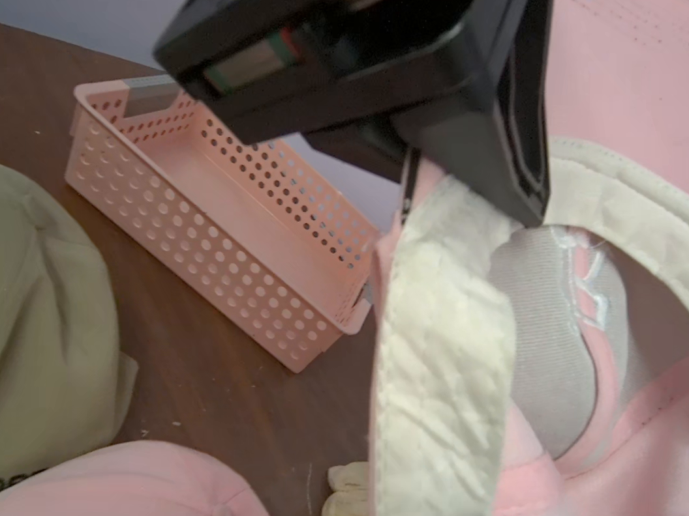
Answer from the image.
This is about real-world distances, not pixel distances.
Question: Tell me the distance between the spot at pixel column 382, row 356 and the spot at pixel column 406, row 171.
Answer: 44 mm.

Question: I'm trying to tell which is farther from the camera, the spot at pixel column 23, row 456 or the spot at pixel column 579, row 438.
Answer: The spot at pixel column 23, row 456.

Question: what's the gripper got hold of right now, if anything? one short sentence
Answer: It is gripping the edge of a pink cap with a cream inner band.

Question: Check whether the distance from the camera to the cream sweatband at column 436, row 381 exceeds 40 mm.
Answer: Yes.

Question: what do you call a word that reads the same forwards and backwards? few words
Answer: A palindrome

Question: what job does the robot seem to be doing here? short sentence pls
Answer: It seems to be picking up caps, probably to put them in the basket.

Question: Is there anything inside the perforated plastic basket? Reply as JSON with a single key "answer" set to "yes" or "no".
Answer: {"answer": "no"}

